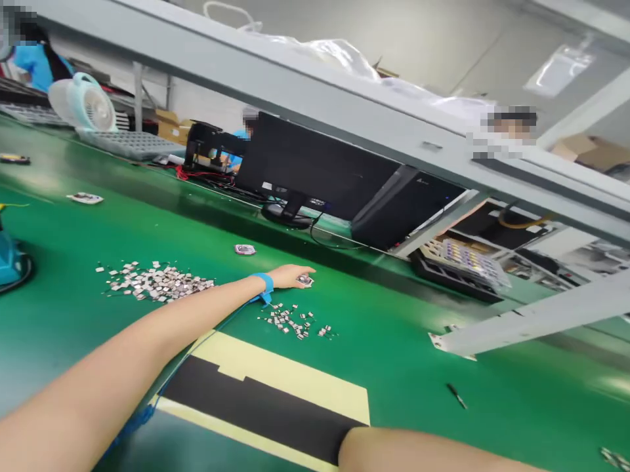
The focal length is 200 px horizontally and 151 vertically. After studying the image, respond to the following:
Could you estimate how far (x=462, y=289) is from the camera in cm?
79.5

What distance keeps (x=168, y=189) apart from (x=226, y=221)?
0.889 ft

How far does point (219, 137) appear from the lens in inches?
25.38

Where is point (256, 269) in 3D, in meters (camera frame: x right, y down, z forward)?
(-0.138, 0.106, 0.456)

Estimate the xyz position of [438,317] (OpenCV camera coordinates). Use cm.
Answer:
(30.7, 27.7, 57.3)

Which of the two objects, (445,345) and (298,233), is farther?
(298,233)

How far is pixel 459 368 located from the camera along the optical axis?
46.4 cm

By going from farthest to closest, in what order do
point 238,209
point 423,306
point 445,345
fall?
point 238,209
point 423,306
point 445,345

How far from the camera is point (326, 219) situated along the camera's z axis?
86.7cm

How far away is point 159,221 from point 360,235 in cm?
63.8

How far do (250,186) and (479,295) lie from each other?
94.2 cm

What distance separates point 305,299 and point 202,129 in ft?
2.47

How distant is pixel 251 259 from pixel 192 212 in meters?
0.52

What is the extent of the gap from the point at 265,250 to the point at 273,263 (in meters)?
0.05

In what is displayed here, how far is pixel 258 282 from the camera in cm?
32.9

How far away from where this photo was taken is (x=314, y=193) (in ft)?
2.33

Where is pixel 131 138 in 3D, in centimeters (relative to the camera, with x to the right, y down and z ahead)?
(-72.7, -51.6, 70.4)

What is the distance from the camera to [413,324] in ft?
1.62

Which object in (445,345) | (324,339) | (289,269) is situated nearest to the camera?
(324,339)

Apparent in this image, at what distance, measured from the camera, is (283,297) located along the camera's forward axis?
396 mm

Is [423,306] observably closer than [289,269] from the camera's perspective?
No

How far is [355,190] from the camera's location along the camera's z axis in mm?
710
